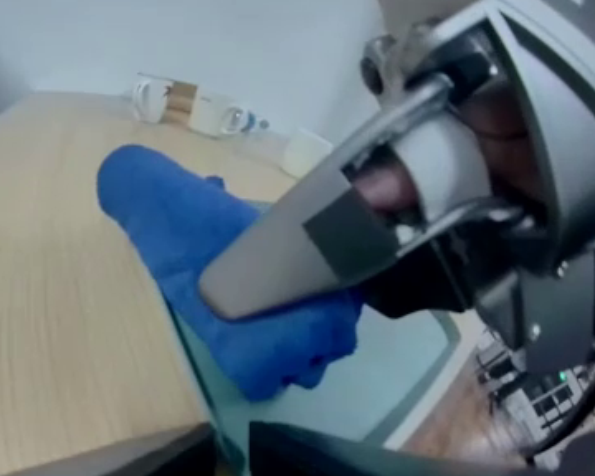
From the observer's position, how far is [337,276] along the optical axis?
89 mm

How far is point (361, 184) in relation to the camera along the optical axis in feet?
0.28

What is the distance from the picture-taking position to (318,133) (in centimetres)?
122.2

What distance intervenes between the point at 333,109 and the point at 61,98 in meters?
1.06

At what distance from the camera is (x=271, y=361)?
0.347 ft

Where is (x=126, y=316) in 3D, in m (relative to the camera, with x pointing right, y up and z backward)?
(-0.090, -0.039, -0.107)

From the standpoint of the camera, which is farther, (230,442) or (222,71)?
(222,71)

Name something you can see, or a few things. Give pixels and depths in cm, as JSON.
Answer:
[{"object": "cloth", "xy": [179, 215], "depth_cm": 11.0}, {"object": "tray", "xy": [417, 364], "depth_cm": 21.5}]

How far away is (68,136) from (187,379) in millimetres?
385

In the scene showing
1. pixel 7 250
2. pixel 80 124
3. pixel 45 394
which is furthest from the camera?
pixel 80 124

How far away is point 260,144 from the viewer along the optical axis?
2.245 ft

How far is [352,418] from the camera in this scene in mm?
130

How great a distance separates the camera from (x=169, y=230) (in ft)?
0.36

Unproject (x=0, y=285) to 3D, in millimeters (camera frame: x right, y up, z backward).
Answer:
(-158, -15, -73)

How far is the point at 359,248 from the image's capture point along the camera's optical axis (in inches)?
3.31

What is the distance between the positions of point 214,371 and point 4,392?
0.10 metres

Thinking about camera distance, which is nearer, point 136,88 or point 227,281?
point 227,281

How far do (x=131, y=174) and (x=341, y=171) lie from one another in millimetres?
100
